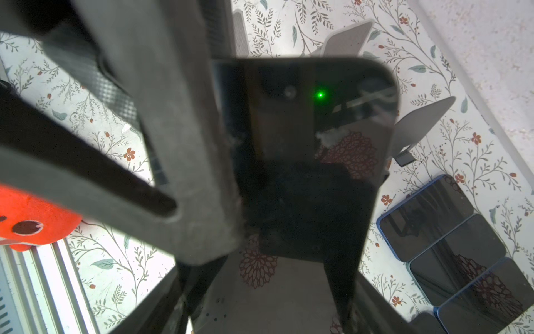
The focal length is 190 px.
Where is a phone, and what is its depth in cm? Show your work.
Location: (436, 209)
Edge pixels: (388, 243), (462, 191)
Span in pixels = √((462 - 388)² + (243 - 191)²) = 90 px
Physical span ≈ 14.7 cm
Distance from the camera = focal length · physical span / span in pixels = 190 · 14.7 / 90 = 31.0 cm
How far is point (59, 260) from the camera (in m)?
0.281
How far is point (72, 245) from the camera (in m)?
0.285
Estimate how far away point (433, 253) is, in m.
0.288
